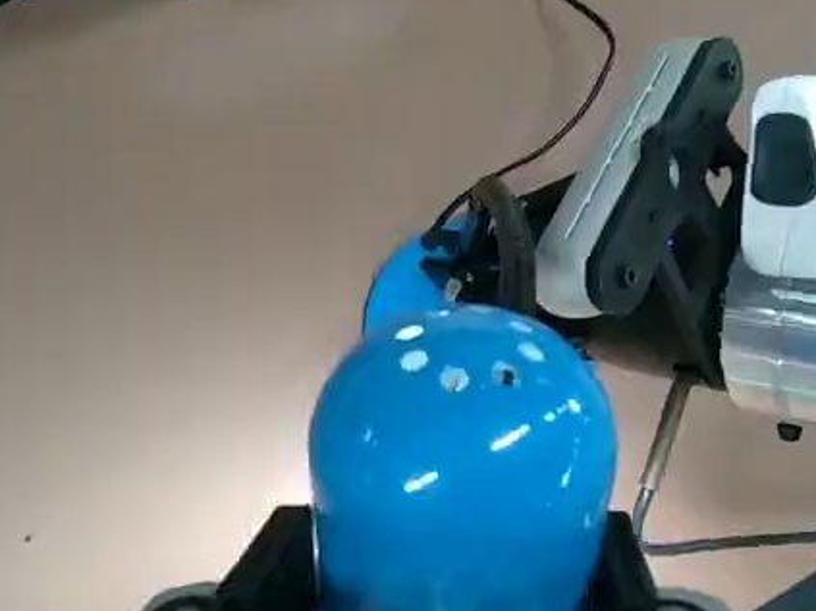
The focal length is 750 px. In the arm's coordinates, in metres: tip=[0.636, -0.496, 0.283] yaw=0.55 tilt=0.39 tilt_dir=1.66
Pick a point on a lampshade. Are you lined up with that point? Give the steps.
Lampshade: pixel (458, 507)
Where the gripper would land: (457, 540)
Error right in the image ≈ -0.005 m
Error up in the image ≈ 0.009 m
Image right, in the arm's axes = (cos(yaw), sin(yaw)) = (cos(0.55), sin(0.55)) = (0.853, 0.523)
Image up, in the arm's axes = (-sin(yaw), cos(yaw)) = (-0.523, 0.853)
Move = error right × image right + error up × image up = -0.005 × (0.853, 0.523) + 0.009 × (-0.523, 0.853) = (-0.009, 0.005) m
Target = tip + move = (0.636, -0.496) + (-0.009, 0.005) = (0.627, -0.491) m
Length of the move = √((-0.009)² + 0.005²) = 0.010 m
Lined up (within 0.02 m)? 0.010 < 0.02, so yes
